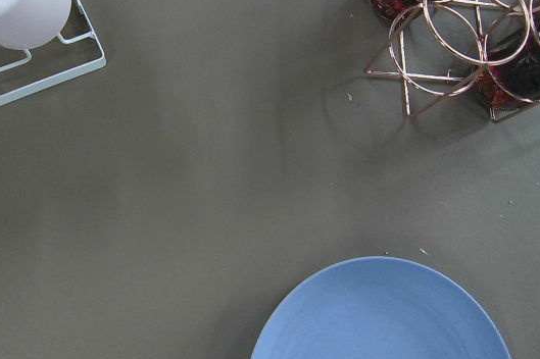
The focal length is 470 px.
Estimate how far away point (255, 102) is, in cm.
43.7
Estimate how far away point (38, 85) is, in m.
0.40
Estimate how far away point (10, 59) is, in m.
0.41
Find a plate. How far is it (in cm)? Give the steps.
Pixel: (378, 337)
Endpoints: (259, 337), (501, 337)
Apparent size = 501 - 259 = 242 px
Physical size ≈ 19.8 cm
Distance from the camera = focal length · physical size / apparent size = 470 · 19.8 / 242 = 38.5 cm
